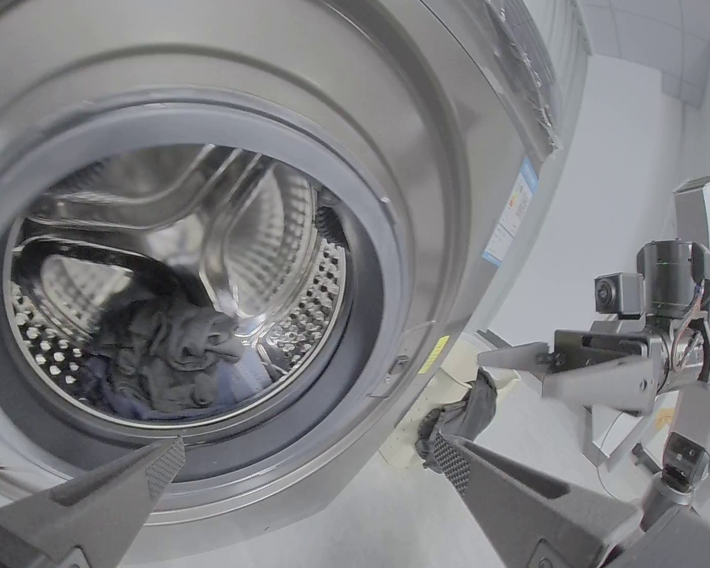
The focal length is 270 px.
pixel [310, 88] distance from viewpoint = 11.1 cm.
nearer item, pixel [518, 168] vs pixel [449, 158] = Pixel [449, 158].
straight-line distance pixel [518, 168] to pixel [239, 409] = 40.5 cm.
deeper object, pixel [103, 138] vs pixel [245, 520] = Pixel [245, 520].
